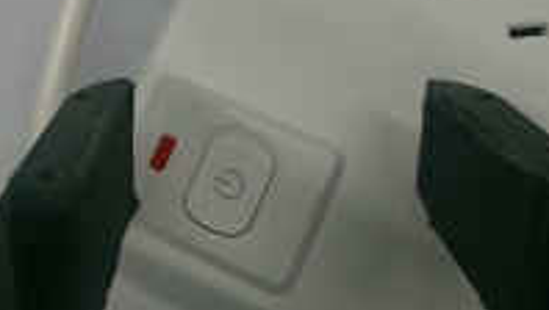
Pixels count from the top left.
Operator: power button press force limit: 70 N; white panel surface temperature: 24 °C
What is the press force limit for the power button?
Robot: 70 N
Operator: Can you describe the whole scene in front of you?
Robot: Two dark gripper fingers come in from the left and right sides, over a white surface. Between them is a raised, square-cornered panel holding a button with a power symbol and a small red rectangle. A pale, rod-like shape runs along the upper left, and a small dark mark sits near the upper right corner.
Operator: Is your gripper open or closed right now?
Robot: It's open.
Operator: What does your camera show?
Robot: It shows a white surface with a rounded power button and a small red mark beside it, seen between two dark gripper fingers.
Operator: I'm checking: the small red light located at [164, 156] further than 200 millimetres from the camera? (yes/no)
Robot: no
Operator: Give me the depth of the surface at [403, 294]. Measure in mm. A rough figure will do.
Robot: approximately 114 millimetres
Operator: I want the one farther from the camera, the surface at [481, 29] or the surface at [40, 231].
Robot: the surface at [481, 29]
